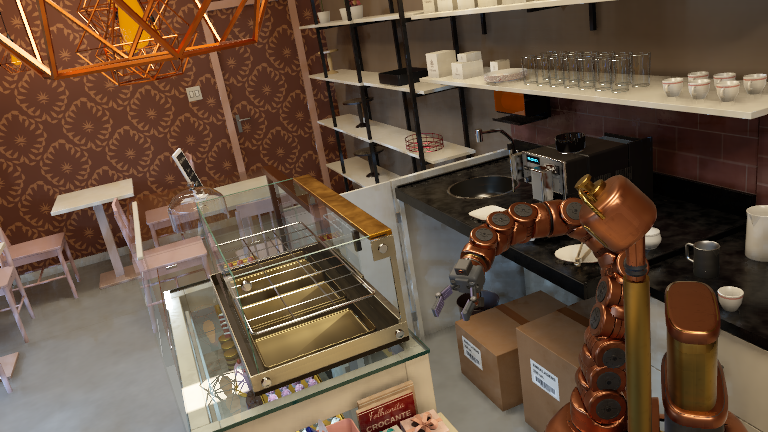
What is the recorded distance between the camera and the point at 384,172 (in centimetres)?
520.2

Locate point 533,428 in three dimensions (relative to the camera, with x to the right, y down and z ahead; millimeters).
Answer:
(650, 923, 2649)

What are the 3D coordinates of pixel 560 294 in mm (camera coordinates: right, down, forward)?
(981, 436, 3389)

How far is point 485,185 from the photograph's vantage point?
313.1 centimetres

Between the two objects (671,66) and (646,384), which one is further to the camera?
(671,66)

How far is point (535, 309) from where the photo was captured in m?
3.014

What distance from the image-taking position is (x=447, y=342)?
134.53 inches

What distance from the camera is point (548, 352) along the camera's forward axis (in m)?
2.370

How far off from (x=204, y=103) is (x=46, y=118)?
1.320 metres

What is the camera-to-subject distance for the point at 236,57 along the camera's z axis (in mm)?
5713

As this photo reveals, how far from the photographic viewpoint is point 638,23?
2.385 m

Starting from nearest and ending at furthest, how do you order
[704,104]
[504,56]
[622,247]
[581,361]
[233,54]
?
[622,247]
[581,361]
[704,104]
[504,56]
[233,54]

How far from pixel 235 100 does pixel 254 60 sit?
41.9 centimetres

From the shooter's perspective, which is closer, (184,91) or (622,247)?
(622,247)

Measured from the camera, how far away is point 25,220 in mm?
5352

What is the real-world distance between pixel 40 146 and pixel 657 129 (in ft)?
16.226

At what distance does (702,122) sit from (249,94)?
444.4 cm

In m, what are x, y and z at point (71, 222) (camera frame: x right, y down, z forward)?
(-2.819, 0.059, 5.500)

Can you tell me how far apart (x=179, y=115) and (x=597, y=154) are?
4.395 metres

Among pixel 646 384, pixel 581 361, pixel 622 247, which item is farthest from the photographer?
pixel 581 361

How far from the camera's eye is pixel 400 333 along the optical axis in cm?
141.7

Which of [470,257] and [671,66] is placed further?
[671,66]

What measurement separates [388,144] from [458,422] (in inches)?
82.79
